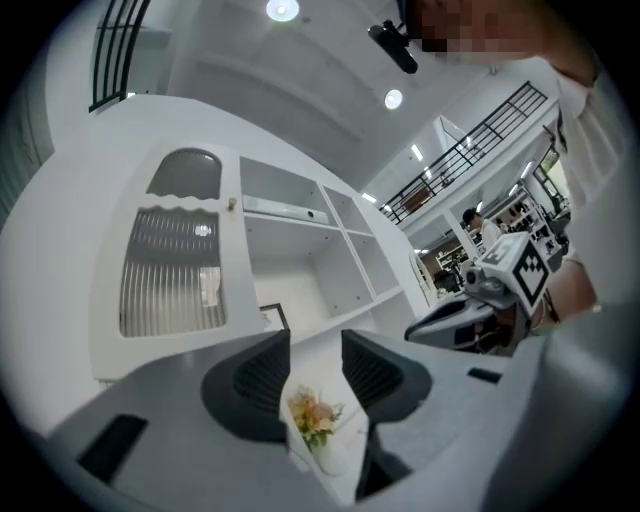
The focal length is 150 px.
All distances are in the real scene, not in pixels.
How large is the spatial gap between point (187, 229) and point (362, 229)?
79.6 cm

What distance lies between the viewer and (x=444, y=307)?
0.16 metres

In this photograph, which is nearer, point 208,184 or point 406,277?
point 208,184

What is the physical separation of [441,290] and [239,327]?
255.9cm

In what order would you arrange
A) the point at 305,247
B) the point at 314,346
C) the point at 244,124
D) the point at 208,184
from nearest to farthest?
the point at 208,184, the point at 314,346, the point at 305,247, the point at 244,124

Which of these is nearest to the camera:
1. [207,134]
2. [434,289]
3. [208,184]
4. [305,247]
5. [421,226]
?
[208,184]

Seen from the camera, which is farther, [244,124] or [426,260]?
[426,260]

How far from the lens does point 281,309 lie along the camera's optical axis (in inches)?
20.49

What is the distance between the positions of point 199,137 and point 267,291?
1.18 m

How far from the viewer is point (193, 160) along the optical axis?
322 mm

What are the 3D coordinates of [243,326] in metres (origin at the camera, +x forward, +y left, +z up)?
(0.229, 0.129, -0.120)

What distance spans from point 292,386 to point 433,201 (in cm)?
482.3

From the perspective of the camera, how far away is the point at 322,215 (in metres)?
0.57

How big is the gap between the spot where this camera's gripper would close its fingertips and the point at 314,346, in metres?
0.52

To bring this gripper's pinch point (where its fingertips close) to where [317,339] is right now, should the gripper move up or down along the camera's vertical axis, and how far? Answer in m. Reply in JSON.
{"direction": "down", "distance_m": 0.282}

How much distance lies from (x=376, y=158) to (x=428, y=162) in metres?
2.60

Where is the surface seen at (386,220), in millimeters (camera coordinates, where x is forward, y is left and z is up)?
(2208, -1044, 560)

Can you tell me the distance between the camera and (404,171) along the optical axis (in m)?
5.22

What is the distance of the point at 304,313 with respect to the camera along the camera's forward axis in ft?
1.90

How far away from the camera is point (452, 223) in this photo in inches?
123.14

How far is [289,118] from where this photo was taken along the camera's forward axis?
3380 mm

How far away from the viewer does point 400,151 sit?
4.46 meters

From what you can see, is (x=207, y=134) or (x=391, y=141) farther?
(x=391, y=141)

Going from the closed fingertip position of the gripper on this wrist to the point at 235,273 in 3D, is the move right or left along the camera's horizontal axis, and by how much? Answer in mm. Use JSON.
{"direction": "left", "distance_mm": 170}

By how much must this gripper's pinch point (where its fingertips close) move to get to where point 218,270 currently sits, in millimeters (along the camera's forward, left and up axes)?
(141, 196, 27)

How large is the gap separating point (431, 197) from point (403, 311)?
4.56m

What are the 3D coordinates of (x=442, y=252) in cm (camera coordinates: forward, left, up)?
(605.0, -586.6, 18.4)
